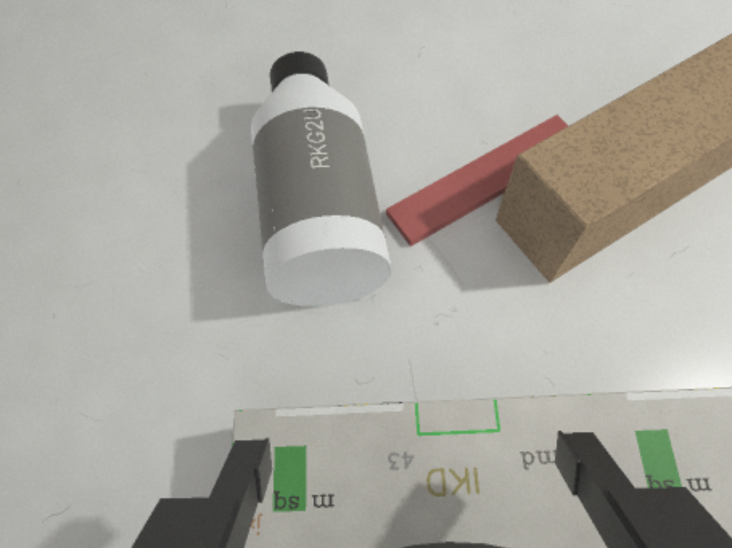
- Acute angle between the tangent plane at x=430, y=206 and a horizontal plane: 0 deg
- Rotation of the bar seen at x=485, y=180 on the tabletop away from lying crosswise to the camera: 32 deg
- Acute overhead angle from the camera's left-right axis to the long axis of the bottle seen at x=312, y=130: 81 deg
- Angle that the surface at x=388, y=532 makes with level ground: 0 deg
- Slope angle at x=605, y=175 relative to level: 0 deg
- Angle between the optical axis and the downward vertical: 26 deg
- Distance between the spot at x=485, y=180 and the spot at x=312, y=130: 4 inches
